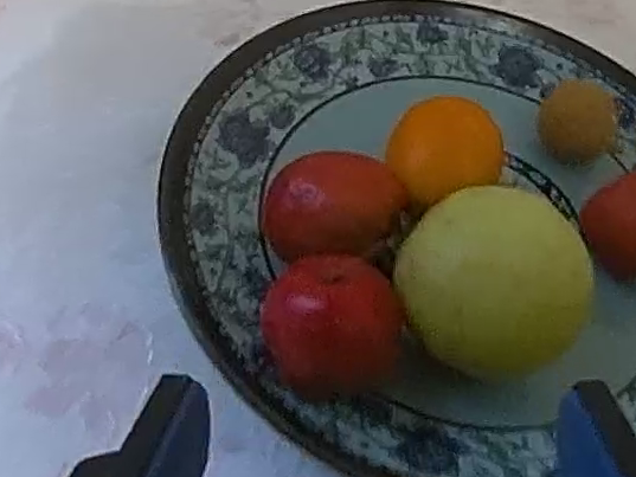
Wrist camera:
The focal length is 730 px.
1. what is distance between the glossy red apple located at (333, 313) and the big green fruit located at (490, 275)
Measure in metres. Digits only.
0.034
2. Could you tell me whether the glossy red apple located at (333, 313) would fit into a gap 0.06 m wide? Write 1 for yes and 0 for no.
1
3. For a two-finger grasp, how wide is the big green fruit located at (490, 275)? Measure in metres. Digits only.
0.043
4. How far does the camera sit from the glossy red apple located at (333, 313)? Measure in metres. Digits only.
0.149
